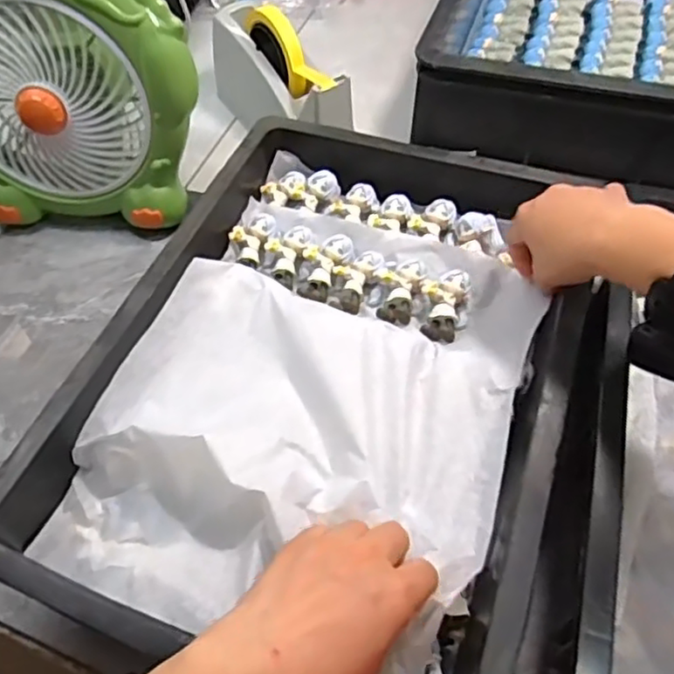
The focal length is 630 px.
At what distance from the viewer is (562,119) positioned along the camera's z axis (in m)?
0.60

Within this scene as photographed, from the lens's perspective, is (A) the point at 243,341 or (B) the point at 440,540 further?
(A) the point at 243,341

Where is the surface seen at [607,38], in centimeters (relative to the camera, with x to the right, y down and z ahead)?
(30.3, -33.7, 74.6)

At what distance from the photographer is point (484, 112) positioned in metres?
0.62

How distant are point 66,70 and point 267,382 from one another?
14.11 inches

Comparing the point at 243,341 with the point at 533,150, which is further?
the point at 533,150

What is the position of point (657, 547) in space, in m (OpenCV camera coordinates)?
(0.201, 0.134, 0.419)

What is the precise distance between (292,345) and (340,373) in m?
0.04

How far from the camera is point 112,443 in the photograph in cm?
40.9

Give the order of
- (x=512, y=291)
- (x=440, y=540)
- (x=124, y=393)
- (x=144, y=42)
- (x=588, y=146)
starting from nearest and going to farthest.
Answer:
1. (x=440, y=540)
2. (x=124, y=393)
3. (x=144, y=42)
4. (x=512, y=291)
5. (x=588, y=146)

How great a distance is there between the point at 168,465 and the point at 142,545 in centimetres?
5.6

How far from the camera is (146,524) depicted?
0.40 metres

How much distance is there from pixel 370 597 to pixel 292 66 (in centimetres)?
51.9

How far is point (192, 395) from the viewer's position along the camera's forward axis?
0.44 metres

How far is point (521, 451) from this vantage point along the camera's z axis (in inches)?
15.58

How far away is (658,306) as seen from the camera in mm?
364

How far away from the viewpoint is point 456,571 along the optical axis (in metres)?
0.37

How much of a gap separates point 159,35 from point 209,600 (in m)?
0.41

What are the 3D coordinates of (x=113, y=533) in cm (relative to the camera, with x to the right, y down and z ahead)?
(-14.9, 13.2, 40.6)

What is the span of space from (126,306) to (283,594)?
9.46 inches

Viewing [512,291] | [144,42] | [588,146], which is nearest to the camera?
[144,42]

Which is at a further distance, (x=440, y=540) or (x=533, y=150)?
(x=533, y=150)

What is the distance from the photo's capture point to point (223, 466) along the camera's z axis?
38.3 centimetres
